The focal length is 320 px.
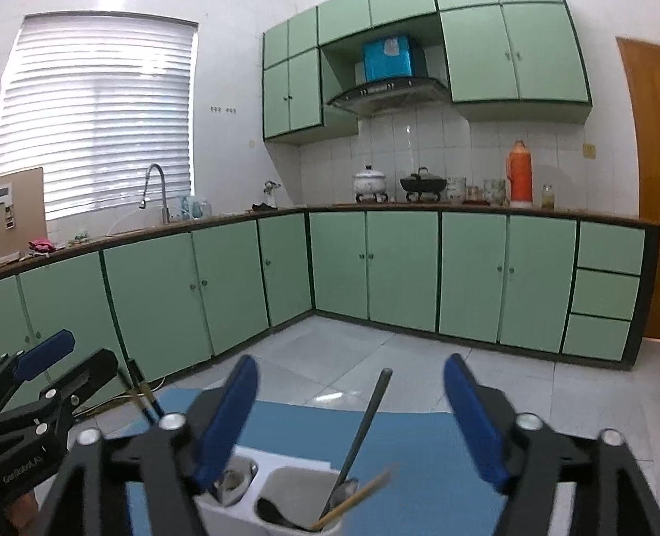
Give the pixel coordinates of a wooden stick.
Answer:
[356,497]

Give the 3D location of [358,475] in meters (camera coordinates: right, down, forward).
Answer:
(0.032, 0.266, 0.342)

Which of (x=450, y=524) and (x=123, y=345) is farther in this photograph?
(x=123, y=345)

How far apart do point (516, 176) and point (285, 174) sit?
189.8 centimetres

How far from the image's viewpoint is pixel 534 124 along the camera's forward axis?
153.3cm

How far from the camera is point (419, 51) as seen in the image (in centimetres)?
178.3

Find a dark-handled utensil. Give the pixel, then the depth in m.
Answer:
(362, 432), 0.221 m

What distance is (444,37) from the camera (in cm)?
135.8

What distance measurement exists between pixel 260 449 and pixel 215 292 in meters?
1.336

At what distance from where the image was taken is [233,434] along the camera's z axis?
96 mm

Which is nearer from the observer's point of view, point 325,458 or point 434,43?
point 325,458

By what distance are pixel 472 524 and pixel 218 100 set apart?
2.571 metres

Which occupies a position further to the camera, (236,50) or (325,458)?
(236,50)

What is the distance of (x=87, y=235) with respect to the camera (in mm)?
1413

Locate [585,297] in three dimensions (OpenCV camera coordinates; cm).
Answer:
(122.0, 12.7, 114.5)

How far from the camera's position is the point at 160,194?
1772mm

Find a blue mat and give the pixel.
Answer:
(427, 463)

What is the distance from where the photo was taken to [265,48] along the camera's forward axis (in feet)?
7.176

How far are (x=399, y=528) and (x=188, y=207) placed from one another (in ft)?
6.972

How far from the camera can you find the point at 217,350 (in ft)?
5.402
